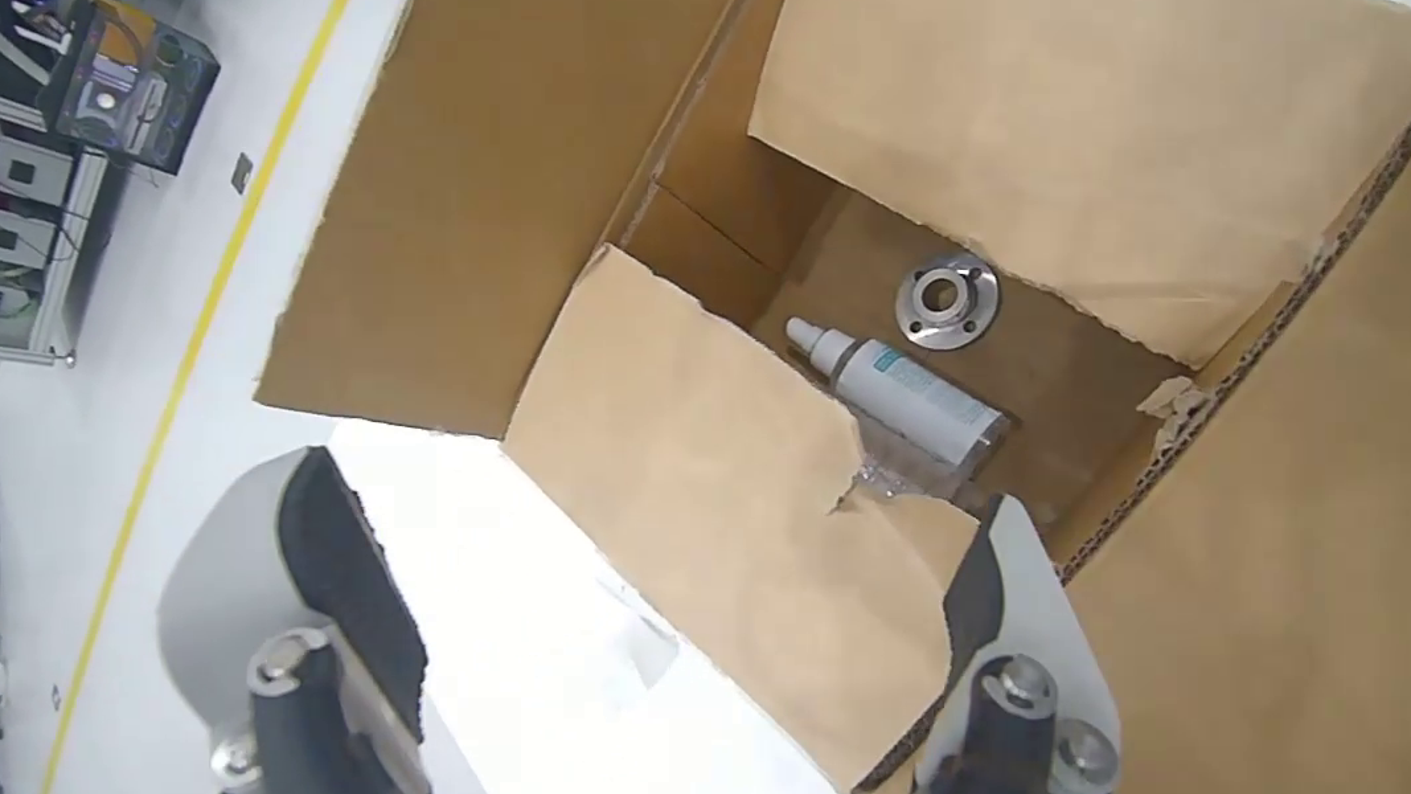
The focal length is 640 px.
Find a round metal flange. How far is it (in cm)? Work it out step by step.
Location: (946, 301)
Edges: (934, 262), (962, 347)
Apparent size = sqrt((962 - 934)^2 + (347 - 262)^2) = 89 px
Real size: about 5.1 cm
Distance from the camera = focal length * real size / apparent size = 640 * 5.1 / 89 = 36.7 cm
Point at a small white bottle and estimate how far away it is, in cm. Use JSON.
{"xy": [902, 395], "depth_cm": 34.7}
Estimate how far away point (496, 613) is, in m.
0.551
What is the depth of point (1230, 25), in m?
0.183
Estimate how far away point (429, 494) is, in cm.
60.2
